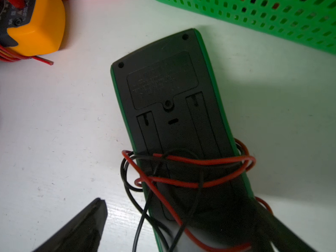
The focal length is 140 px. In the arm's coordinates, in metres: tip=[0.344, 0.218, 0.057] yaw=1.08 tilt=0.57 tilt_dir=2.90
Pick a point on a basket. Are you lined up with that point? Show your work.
Basket: at (298, 26)
Where the gripper would land: (176, 197)
Offset right in the picture ≈ 0.096 m
Offset up in the picture ≈ 0.125 m
Picture right, in the arm's axes = (cos(yaw), sin(yaw)) = (cos(1.08), sin(1.08)) = (0.471, 0.882)
Picture up, in the arm's axes = (-sin(yaw), cos(yaw)) = (-0.882, 0.471)
Move = offset right × picture right + offset up × picture up = 0.096 × (0.471, 0.882) + 0.125 × (-0.882, 0.471) = (-0.065, 0.144) m
Target = tip + move = (0.344, 0.218) + (-0.065, 0.144) = (0.279, 0.362) m
Length of the move = √((-0.065)² + 0.144²) = 0.158 m
Lined up (within 0.02 m)? 0.158 ≥ 0.02, so no
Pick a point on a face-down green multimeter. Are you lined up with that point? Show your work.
Face-down green multimeter: at (173, 112)
Where the gripper would land: (176, 197)
Offset right in the picture ≈ -0.003 m
Offset up in the picture ≈ 0.062 m
Picture right, in the arm's axes = (cos(yaw), sin(yaw)) = (cos(1.08), sin(1.08)) = (0.471, 0.882)
Picture up, in the arm's axes = (-sin(yaw), cos(yaw)) = (-0.882, 0.471)
Move = offset right × picture right + offset up × picture up = -0.003 × (0.471, 0.882) + 0.062 × (-0.882, 0.471) = (-0.056, 0.027) m
Target = tip + move = (0.344, 0.218) + (-0.056, 0.027) = (0.288, 0.245) m
Length of the move = √((-0.056)² + 0.027²) = 0.062 m
Lined up (within 0.02 m)? 0.062 ≥ 0.02, so no
